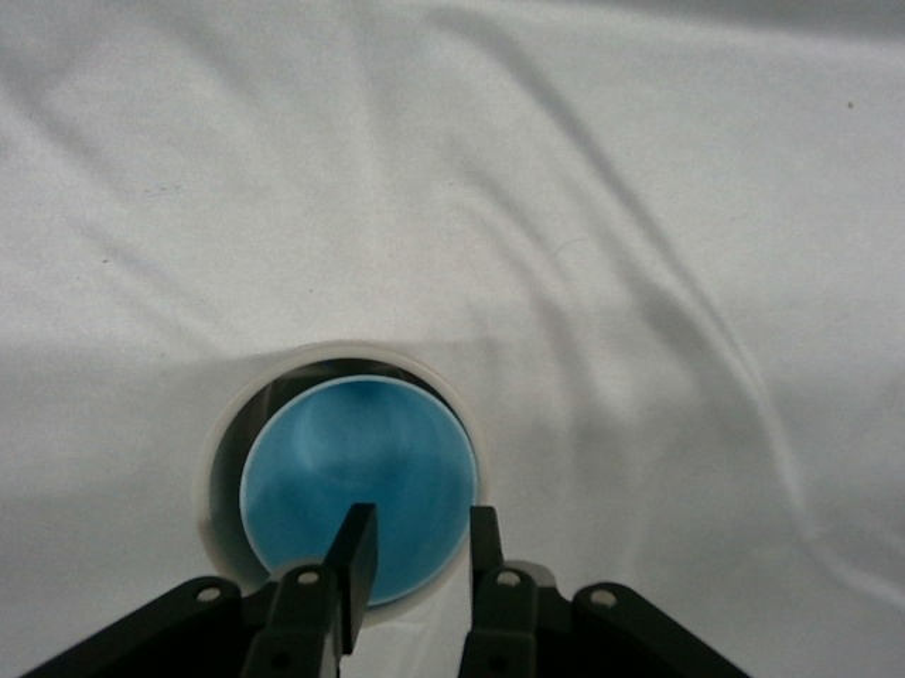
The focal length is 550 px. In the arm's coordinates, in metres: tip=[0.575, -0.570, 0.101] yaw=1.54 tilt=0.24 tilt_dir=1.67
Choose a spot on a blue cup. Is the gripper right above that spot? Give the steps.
Blue cup: at (362, 437)
Where the gripper would land: (392, 479)
Error right in the image: about -0.012 m
Error up in the image: about 0.018 m
Image right, in the arm's axes = (cos(yaw), sin(yaw)) = (cos(1.54), sin(1.54)) = (0.031, 1.000)
Image up, in the arm's axes = (-sin(yaw), cos(yaw)) = (-1.000, 0.031)
Move = error right * image right + error up * image up = -0.012 * (0.031, 1.000) + 0.018 * (-1.000, 0.031) = (-0.018, -0.011) m
Goal = tip + move = (0.575, -0.570) + (-0.018, -0.011) = (0.557, -0.581) m
Length of the move = sqrt((-0.018)^2 + (-0.011)^2) = 0.021 m
Lined up (within 0.02 m)? 0.021 >= 0.02, so no
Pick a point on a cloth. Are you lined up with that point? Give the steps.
Cloth: at (620, 212)
Where the gripper would land: (392, 479)
Error right in the image: about 0.122 m
Error up in the image: about 0.122 m
Image right, in the arm's axes = (cos(yaw), sin(yaw)) = (cos(1.54), sin(1.54)) = (0.031, 1.000)
Image up, in the arm's axes = (-sin(yaw), cos(yaw)) = (-1.000, 0.031)
Move = error right * image right + error up * image up = 0.122 * (0.031, 1.000) + 0.122 * (-1.000, 0.031) = (-0.118, 0.126) m
Goal = tip + move = (0.575, -0.570) + (-0.118, 0.126) = (0.457, -0.444) m
Length of the move = sqrt((-0.118)^2 + 0.126^2) = 0.173 m
Lined up (within 0.02 m)? 0.173 >= 0.02, so no
